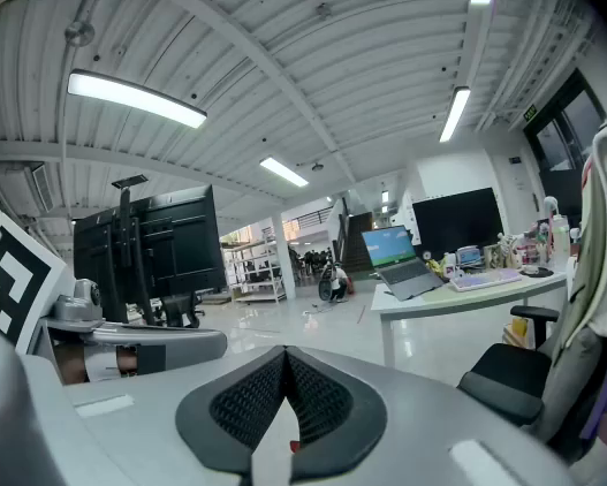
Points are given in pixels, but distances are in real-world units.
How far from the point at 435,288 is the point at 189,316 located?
2.562 meters

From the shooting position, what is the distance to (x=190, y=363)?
95 millimetres

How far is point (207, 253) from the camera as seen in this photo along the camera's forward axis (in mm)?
967

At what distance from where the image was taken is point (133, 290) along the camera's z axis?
2.442 feet

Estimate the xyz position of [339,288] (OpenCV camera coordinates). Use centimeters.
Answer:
(63.3, 79.1, 297.0)

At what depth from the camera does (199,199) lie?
1.017 metres

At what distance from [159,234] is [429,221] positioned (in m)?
1.633

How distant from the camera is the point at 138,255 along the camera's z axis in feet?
2.541

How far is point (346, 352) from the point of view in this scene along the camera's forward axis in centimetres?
144.7

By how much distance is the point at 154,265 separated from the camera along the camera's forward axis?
0.827 m

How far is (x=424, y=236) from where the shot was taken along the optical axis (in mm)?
964

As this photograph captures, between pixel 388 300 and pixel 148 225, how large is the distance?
1.419 meters

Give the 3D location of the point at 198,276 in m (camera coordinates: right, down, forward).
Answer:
(-0.623, 0.198, 0.916)

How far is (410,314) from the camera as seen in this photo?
0.658 meters

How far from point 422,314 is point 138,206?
1.683 metres

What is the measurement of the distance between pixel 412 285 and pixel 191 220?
51.67 inches

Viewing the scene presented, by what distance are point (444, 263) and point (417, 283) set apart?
9.96 inches

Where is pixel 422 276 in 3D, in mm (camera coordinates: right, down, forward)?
(635, 171, 832)
